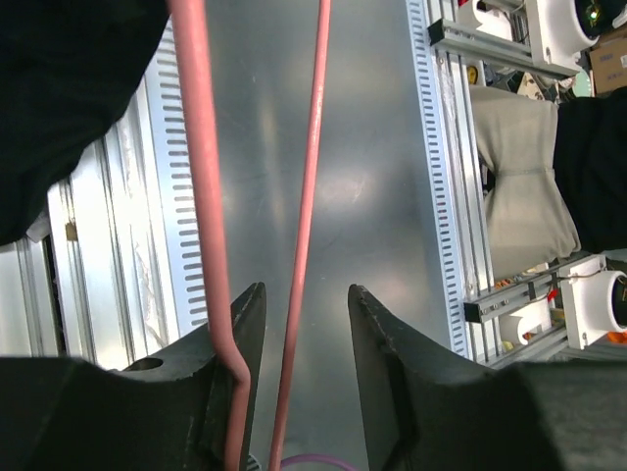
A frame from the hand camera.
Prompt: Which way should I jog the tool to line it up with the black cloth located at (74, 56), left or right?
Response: Left

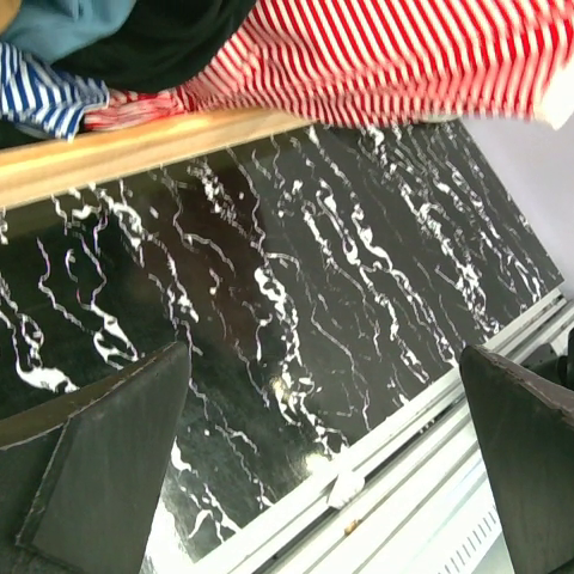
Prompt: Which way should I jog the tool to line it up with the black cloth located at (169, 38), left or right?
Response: Left

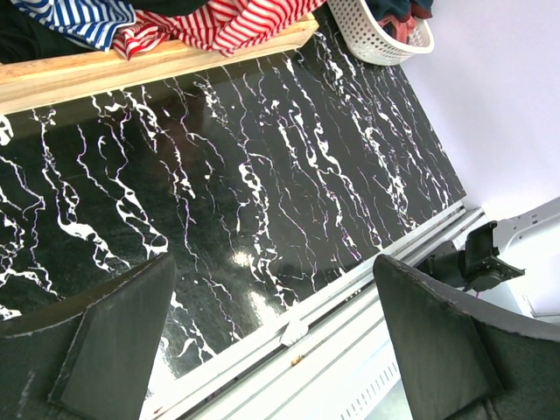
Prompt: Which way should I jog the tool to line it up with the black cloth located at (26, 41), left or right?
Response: Left

